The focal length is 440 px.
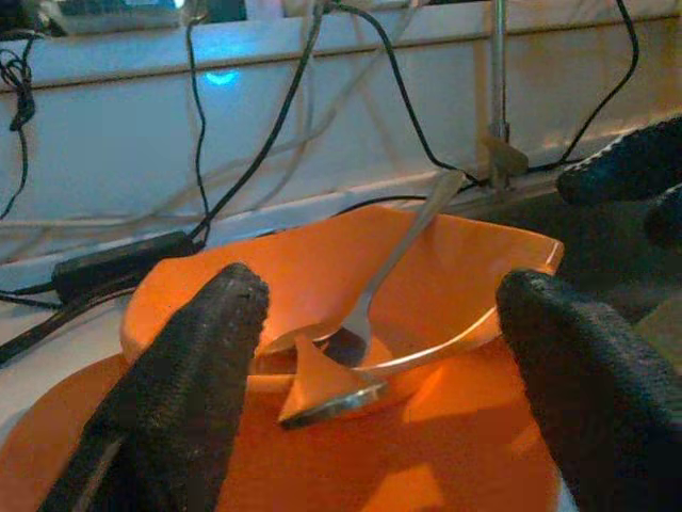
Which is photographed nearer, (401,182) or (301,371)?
(301,371)

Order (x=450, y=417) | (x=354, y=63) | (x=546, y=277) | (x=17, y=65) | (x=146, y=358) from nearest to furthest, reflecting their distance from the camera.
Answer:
(x=146, y=358) → (x=546, y=277) → (x=450, y=417) → (x=17, y=65) → (x=354, y=63)

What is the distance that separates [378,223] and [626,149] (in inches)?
5.96

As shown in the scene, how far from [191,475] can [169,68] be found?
45.0cm

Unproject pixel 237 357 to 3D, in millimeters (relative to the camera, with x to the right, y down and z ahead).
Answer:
(-20, 18, 82)

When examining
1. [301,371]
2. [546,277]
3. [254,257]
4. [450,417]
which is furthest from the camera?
[254,257]

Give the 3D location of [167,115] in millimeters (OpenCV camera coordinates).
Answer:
(-179, -150, 438)

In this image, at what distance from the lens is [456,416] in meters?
0.19

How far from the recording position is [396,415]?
20.0 cm

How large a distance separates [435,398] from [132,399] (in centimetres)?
16.9

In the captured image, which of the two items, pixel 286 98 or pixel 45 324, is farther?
pixel 286 98

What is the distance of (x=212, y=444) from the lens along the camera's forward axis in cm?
6.9

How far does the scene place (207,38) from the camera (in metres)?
0.42

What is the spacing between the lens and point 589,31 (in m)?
0.59

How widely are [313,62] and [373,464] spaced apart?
424 millimetres

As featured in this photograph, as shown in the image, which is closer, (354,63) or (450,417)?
(450,417)

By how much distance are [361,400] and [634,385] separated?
7.7 centimetres

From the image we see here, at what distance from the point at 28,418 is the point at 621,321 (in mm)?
246

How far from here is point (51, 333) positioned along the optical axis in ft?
1.14

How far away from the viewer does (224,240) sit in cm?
48.9

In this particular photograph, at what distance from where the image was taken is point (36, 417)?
0.20 metres

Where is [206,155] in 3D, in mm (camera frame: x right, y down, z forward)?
(-147, -115, 461)

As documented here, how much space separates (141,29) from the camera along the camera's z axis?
0.40m
